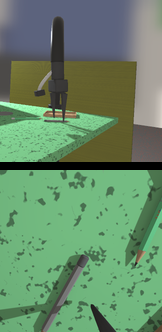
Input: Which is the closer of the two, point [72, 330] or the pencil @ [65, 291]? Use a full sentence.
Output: Between point [72, 330] and the pencil @ [65, 291], the one closer to the camera is the pencil @ [65, 291].
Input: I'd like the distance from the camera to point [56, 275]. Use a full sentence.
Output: The image puts point [56, 275] at a depth of 4.7 inches.
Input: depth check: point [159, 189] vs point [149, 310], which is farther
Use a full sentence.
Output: Out of point [159, 189] and point [149, 310], the one further from the camera is point [149, 310].
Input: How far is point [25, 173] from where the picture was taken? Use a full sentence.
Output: Along the camera's viewing axis, point [25, 173] is 3.7 inches out.
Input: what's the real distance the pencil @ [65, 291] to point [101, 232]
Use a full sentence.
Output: Measured in 3D, the distance from the pencil @ [65, 291] to point [101, 232] is 2.7 inches.
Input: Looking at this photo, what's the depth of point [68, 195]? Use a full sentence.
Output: Point [68, 195] is at a depth of 4.1 inches.
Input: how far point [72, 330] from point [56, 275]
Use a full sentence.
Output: The distance from point [72, 330] to point [56, 275] is 2.9 inches.
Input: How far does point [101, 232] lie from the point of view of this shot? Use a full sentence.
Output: In this image, the depth of point [101, 232] is roughly 4.5 inches.
